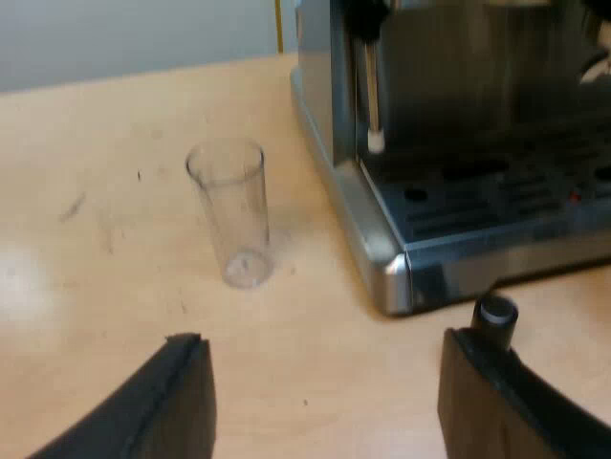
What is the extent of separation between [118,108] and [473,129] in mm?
393

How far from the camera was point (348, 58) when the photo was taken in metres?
0.423

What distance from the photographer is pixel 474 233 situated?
0.405 metres

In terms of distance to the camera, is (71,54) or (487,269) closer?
(487,269)

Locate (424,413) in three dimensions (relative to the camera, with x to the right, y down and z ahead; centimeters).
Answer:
(7.5, 11.7, 36.7)

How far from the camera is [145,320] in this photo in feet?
1.429

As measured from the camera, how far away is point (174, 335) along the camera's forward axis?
0.427m

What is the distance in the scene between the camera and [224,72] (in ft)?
2.314

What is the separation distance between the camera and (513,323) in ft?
1.096

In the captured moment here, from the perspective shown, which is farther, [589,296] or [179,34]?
[179,34]

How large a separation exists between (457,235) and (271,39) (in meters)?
0.810

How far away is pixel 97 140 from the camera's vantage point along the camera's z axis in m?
0.615

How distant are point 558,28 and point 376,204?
18.9 cm

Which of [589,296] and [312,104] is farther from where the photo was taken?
[312,104]

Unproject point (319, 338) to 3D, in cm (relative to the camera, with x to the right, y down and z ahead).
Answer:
(1.0, 7.8, 41.5)

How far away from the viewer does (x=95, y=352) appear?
417 millimetres

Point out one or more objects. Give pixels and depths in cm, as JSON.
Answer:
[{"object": "machine", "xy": [459, 143], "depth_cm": 48.3}, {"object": "steam wand", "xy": [371, 97], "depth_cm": 41.7}, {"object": "drip tray", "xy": [497, 191], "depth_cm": 43.7}]

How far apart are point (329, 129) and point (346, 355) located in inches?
7.10
